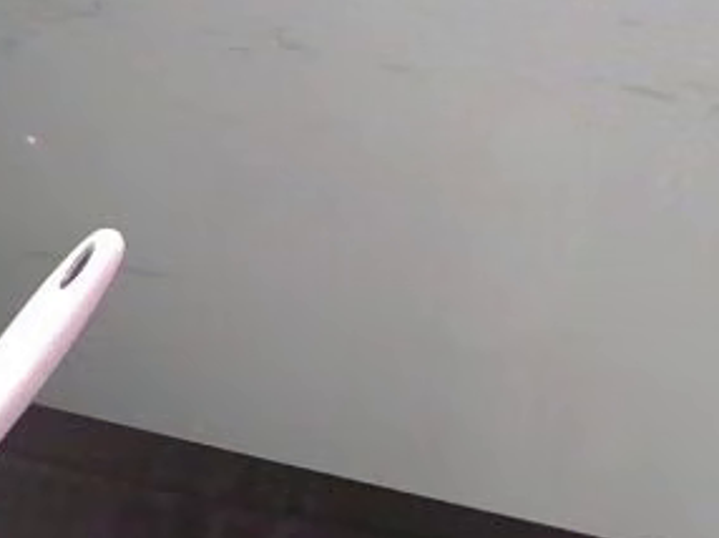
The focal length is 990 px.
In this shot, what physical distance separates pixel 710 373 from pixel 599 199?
0.149 metres

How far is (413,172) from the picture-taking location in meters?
0.707

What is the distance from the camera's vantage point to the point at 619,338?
72.3cm

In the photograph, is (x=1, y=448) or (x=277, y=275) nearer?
(x=1, y=448)

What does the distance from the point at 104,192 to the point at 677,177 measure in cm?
40.7

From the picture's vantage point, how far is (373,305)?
74.6cm

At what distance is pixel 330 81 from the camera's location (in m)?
0.696

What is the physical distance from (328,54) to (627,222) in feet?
0.758

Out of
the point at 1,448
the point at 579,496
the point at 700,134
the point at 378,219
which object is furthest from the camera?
the point at 579,496

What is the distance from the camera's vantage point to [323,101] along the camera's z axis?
0.701 metres

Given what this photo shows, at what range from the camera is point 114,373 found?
0.805 metres

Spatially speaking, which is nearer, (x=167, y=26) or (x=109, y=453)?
(x=109, y=453)

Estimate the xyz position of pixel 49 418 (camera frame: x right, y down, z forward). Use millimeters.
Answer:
(-142, 68, 438)

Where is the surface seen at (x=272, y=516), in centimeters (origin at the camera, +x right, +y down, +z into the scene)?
(-3.6, 10.2, 40.0)

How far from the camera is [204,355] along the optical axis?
0.784 metres

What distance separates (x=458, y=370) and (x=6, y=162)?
0.383 meters

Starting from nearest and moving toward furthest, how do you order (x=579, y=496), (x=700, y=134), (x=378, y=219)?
(x=700, y=134), (x=378, y=219), (x=579, y=496)

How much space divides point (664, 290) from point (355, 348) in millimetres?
223

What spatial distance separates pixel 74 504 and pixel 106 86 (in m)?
0.411

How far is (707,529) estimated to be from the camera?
2.512 ft

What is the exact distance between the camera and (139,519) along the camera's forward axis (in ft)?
1.269

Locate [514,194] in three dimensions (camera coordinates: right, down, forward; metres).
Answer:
(0.104, -0.049, 0.701)
